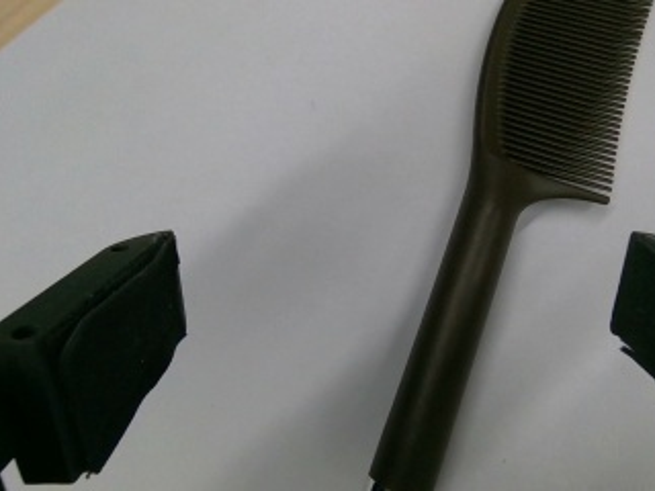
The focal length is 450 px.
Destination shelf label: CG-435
**Tell me the distance between the camera and the spot at pixel (132, 377). Give it in m. Round it.**
0.08

**Is the separation between the dark comb at (504, 205) and the camera under 0.06 m? Return a boolean.**
False

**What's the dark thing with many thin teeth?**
A comb

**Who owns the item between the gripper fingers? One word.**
Unknown

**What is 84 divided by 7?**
84 divided by 7 is 12.

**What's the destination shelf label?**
The destination shelf label is CG-435.

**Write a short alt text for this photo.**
A dark comb lies on a white surface between two black gripper fingers.

